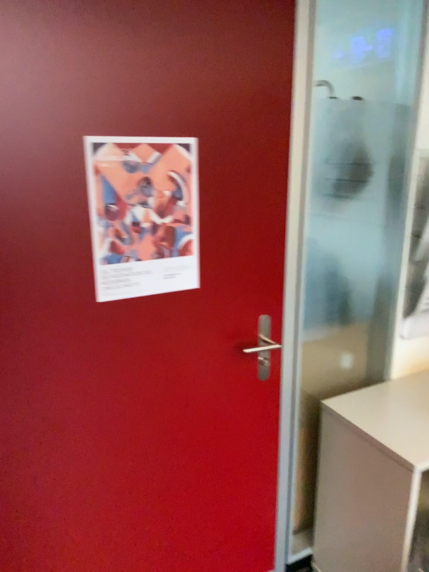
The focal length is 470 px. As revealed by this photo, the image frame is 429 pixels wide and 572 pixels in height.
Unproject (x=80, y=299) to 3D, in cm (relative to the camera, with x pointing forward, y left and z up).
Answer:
(123, 34, -5)

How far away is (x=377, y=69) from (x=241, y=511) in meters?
1.70

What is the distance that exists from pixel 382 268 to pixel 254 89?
34.6 inches

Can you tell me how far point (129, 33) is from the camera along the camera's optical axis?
1124 mm

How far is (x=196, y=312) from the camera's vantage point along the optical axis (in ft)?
4.55

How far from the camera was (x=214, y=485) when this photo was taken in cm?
157

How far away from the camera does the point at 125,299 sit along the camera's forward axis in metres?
1.28

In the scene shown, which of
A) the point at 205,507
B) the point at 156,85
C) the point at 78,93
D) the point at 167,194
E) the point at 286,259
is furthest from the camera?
the point at 205,507

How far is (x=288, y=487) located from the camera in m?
1.72

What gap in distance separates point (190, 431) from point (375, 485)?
635 mm

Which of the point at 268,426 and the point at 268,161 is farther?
the point at 268,426

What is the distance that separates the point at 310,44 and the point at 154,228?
69 centimetres

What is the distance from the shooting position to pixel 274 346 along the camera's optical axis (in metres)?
1.55

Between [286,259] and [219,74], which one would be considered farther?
[286,259]

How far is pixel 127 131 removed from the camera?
118 cm

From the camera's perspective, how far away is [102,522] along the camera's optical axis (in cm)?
141

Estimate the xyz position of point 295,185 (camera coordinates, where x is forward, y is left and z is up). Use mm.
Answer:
(1434, -246, 285)

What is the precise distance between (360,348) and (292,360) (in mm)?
483

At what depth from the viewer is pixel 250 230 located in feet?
4.61

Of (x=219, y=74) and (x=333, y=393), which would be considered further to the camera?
(x=333, y=393)

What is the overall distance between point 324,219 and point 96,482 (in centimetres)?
206

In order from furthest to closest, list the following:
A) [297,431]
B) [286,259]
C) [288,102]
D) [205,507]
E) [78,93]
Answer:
[297,431]
[205,507]
[286,259]
[288,102]
[78,93]

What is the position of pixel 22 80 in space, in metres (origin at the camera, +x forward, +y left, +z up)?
(1.05, 0.42, 0.44)
